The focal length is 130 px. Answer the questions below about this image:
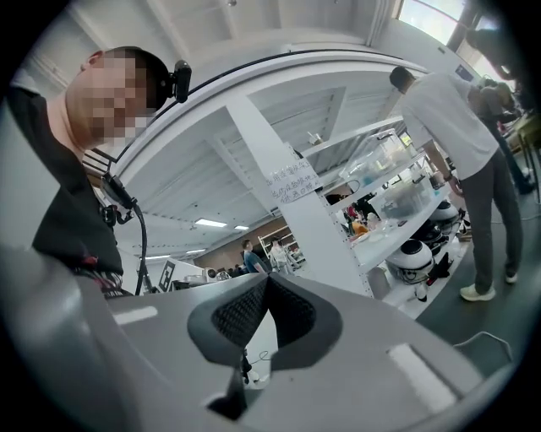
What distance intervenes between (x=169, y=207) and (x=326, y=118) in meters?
3.60

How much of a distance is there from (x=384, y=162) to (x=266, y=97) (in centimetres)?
126.1

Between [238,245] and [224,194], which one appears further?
[238,245]

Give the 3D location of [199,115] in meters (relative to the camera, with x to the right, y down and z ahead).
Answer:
(-0.713, -0.973, 0.992)

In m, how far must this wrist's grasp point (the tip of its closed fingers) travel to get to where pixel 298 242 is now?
0.57

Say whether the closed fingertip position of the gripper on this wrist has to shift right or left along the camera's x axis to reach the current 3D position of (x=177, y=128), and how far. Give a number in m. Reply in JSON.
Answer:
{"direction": "left", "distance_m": 0.971}

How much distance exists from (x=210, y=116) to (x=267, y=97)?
0.61 m

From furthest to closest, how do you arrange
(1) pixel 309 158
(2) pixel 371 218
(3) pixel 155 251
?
(3) pixel 155 251, (2) pixel 371 218, (1) pixel 309 158

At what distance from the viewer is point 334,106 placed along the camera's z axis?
1.65m

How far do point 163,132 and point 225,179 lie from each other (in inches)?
55.43

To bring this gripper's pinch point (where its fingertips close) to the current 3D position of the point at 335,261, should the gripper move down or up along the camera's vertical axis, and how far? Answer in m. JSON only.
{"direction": "down", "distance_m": 0.199}

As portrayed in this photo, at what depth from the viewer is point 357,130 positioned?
82.1cm

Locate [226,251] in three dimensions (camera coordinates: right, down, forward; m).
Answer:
(-1.641, 1.446, 4.455)

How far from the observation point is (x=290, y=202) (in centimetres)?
68.8

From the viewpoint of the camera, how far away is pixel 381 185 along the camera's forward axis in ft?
2.36

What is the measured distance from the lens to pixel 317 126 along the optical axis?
2.12 m

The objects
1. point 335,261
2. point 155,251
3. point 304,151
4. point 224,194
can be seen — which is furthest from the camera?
point 155,251

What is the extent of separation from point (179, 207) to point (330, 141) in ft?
9.64

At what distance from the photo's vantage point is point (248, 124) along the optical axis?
2.789ft

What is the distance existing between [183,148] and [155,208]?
175.6 centimetres

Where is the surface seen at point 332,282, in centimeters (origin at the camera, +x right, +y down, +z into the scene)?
(31.8, 36.4, 58.3)

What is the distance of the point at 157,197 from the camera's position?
73.07 inches

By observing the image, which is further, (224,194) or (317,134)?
(224,194)

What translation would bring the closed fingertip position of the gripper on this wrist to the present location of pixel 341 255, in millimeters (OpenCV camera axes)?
(369, 170, 496)

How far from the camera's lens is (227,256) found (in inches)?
174.91

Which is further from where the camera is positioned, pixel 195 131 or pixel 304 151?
pixel 195 131

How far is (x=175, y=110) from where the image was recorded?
0.94 metres
